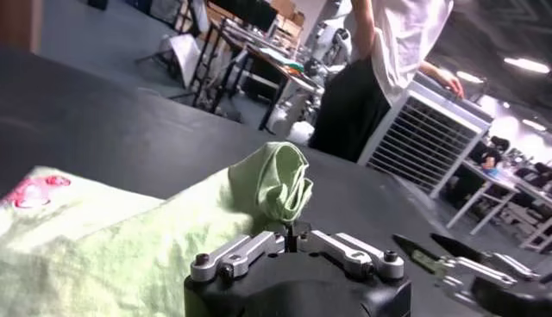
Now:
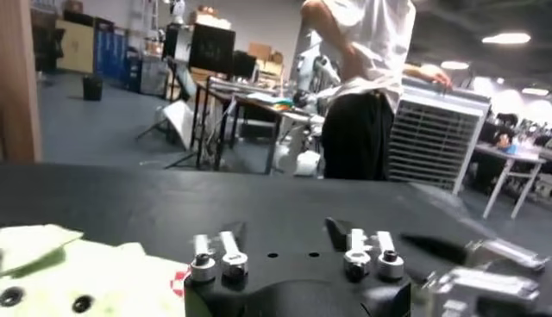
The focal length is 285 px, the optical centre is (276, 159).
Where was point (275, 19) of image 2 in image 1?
out of view
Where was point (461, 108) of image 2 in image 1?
[464, 120]
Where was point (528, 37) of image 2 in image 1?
[547, 69]
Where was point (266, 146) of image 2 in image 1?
[266, 105]
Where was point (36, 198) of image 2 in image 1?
[32, 91]
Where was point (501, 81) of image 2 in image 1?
[507, 106]
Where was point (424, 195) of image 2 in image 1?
[404, 191]
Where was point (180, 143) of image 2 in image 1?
[180, 79]
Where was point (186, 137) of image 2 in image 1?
[188, 74]
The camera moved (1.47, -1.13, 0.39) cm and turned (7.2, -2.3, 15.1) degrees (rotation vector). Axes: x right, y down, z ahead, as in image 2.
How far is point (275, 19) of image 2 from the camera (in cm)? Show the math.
Same point in image 1: out of view, so can't triangulate
Depth ≈ 706.5 cm
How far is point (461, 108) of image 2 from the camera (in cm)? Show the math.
Same point in image 1: (464, 120)
Lens distortion: small
Without the rotation = (464, 120) rotated by (-7.2, 2.3, -15.1) degrees = (464, 106)
Shift in x = 464 - 461 = 3 px, too small to triangulate
Depth ≈ 119.9 cm
